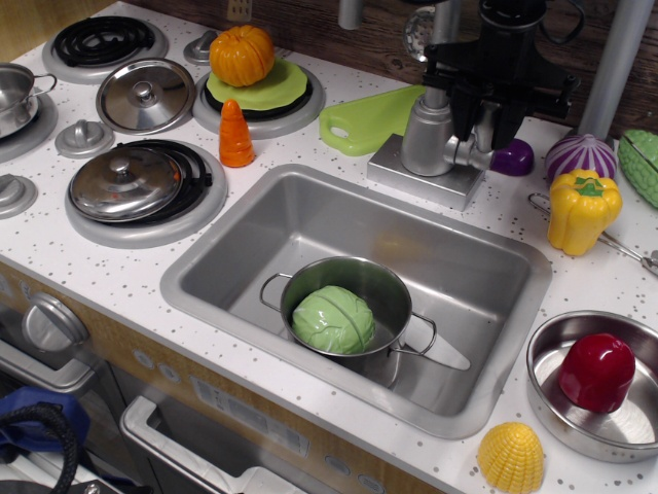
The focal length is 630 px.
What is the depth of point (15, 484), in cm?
26.0
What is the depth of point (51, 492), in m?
0.258
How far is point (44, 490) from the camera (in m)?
0.258
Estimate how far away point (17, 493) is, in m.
0.257
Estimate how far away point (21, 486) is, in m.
0.259
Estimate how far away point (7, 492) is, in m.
0.257
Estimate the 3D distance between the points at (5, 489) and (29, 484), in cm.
0.9
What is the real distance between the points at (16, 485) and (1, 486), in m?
0.006
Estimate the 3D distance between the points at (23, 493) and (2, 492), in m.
0.009
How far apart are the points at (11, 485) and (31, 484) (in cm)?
0.8
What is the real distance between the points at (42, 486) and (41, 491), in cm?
0.2
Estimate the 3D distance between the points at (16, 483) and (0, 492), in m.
0.007
